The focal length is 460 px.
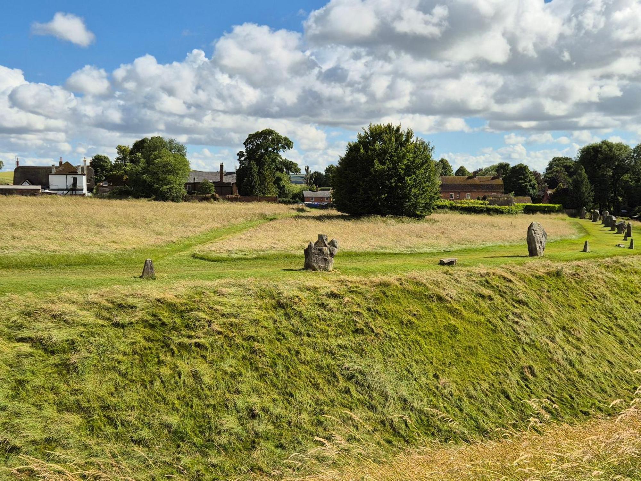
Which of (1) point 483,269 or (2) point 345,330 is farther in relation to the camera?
(1) point 483,269

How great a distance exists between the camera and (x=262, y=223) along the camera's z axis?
36.1 metres

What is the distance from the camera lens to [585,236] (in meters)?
37.5

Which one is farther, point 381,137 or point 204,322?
point 381,137

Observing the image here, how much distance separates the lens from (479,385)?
1413cm

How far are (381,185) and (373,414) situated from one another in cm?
3193

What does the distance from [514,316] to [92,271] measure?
56.8ft

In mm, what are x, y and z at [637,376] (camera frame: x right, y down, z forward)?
(11023, 4740, 16141)

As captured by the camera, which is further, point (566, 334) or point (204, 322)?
point (566, 334)

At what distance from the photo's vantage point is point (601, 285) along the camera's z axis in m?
21.2

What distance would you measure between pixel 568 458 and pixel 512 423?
675 cm

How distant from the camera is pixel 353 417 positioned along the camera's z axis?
12.7 meters

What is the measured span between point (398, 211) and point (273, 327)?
3060cm

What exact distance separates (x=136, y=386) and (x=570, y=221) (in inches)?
2138

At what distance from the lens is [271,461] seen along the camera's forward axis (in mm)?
10766

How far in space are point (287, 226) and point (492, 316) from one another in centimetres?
1919

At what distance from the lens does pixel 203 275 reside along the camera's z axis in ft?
59.5

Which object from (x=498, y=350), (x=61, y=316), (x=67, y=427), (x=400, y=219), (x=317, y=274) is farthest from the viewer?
(x=400, y=219)

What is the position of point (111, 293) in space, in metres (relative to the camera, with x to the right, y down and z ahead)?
(-6.71, 1.69, 14.92)

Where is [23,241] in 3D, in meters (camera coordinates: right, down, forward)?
(-14.27, 0.05, 22.31)

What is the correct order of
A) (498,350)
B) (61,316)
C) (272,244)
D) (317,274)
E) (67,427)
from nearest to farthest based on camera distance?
(67,427)
(61,316)
(498,350)
(317,274)
(272,244)

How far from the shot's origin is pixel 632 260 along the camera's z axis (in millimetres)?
24688

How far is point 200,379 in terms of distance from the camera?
12516 mm
